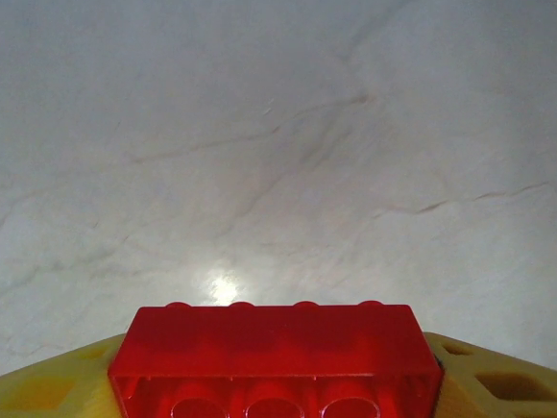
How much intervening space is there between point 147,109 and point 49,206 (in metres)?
0.07

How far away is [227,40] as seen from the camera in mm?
143

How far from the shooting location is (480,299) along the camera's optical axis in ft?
0.57

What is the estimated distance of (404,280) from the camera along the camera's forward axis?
0.562 ft

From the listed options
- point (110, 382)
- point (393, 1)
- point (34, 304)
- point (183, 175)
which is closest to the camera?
point (110, 382)

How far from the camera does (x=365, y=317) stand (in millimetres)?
82

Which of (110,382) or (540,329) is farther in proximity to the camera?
(540,329)

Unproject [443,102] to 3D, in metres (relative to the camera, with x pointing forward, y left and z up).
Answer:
(0.146, -0.063, 0.041)

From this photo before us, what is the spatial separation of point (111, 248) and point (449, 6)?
0.559ft

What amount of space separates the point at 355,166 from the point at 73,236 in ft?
0.43

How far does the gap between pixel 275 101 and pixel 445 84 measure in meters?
0.07

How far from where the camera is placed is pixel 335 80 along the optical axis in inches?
5.74

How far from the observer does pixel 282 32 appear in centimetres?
14.1

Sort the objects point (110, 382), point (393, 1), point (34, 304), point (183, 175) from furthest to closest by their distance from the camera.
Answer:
point (34, 304)
point (183, 175)
point (393, 1)
point (110, 382)

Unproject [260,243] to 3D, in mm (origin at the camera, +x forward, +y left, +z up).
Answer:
(169, 8, -15)

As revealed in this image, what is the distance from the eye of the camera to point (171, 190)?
0.536ft

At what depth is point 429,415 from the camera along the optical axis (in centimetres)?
7.5

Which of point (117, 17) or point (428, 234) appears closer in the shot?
point (117, 17)

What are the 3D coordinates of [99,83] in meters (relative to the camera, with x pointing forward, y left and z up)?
(0.150, 0.072, 0.051)

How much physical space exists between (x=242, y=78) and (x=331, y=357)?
4.39 inches

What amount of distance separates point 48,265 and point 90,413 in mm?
138

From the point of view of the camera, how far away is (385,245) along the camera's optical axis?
0.546 ft

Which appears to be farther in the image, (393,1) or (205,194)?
(205,194)
